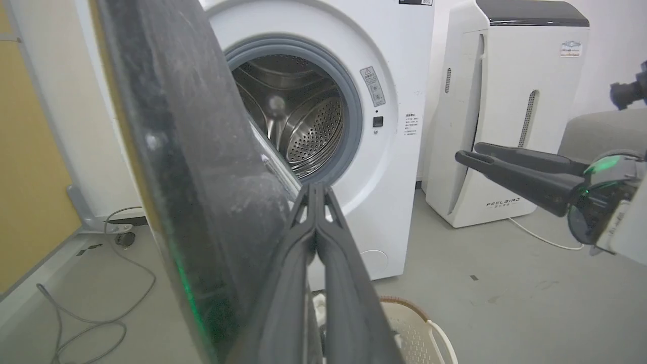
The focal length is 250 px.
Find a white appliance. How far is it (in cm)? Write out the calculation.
Pixel: (505, 126)
Edges: (438, 102), (565, 124)
Apparent size = √((565 - 438)² + (124 - 102)²) = 129 px
Actual size ≈ 41.8 cm
Depth = focal length × actual size / apparent size = 250 × 41.8 / 129 = 81.0 cm
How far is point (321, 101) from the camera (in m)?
0.857
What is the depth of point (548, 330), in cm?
55.9
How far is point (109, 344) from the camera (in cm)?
59.2
